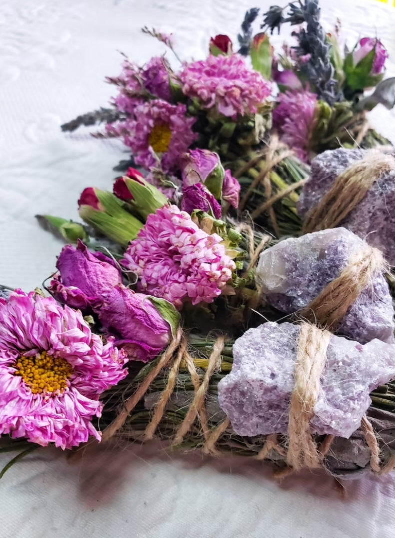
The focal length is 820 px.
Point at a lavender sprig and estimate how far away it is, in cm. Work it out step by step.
Position in the image: (93, 118)
Edge pixels: (61, 126), (119, 111)
Apparent size = sqrt((119 - 61)^2 + (126 - 111)^2) = 60 px
Actual size ≈ 3.1 cm
Distance from the camera = focal length * actual size / apparent size = 820 * 3.1 / 60 = 42.4 cm
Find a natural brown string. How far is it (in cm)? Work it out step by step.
Position in the image: (306, 397)
Edge pixels: (298, 469), (312, 325)
Apparent size = sqrt((312 - 298)^2 + (469 - 325)^2) = 145 px
Actual size ≈ 4.9 cm
Distance from the camera = focal length * actual size / apparent size = 820 * 4.9 / 145 = 27.7 cm
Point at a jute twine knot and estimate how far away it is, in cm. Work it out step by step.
Position in the image: (345, 288)
Edge pixels: (313, 321), (379, 251)
Apparent size = sqrt((379 - 313)^2 + (321 - 251)^2) = 96 px
Actual size ≈ 3.5 cm
Distance from the camera = focal length * actual size / apparent size = 820 * 3.5 / 96 = 29.9 cm
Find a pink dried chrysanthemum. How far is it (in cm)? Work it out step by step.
Position in the image: (179, 259)
Edge pixels: (138, 236), (224, 286)
Apparent size = sqrt((224 - 138)^2 + (286 - 236)^2) = 99 px
Actual size ≈ 3.6 cm
Distance from the camera = focal length * actual size / apparent size = 820 * 3.6 / 99 = 29.8 cm
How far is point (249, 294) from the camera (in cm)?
31.7
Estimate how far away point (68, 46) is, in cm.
51.9
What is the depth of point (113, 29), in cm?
54.1
